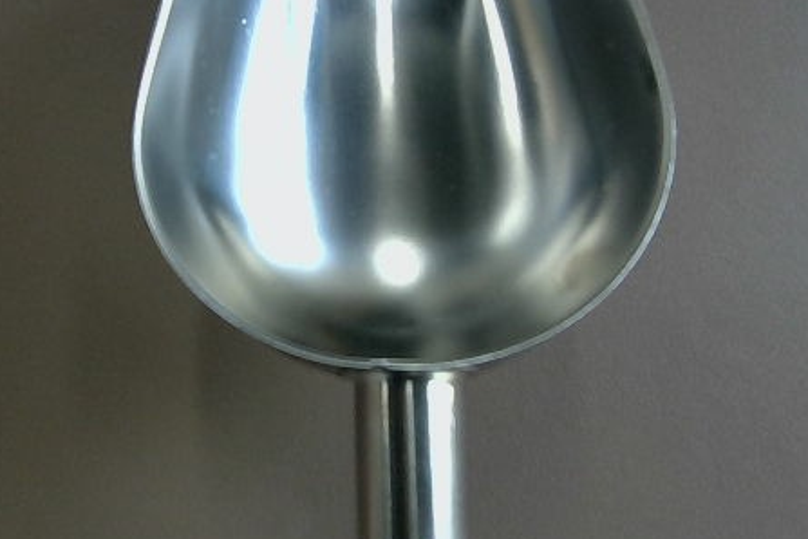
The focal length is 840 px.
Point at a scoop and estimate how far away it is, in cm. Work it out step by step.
Position in the image: (404, 131)
Opposite edges: (147, 217), (658, 217)
Size in pixels = 658 - 147 = 511 px
Actual size ≈ 8.2 cm
Depth = focal length * actual size / size in pixels = 840 * 8.2 / 511 = 13.5 cm
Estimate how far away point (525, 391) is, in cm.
21.6
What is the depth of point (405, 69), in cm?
14.8
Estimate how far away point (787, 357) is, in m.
0.21
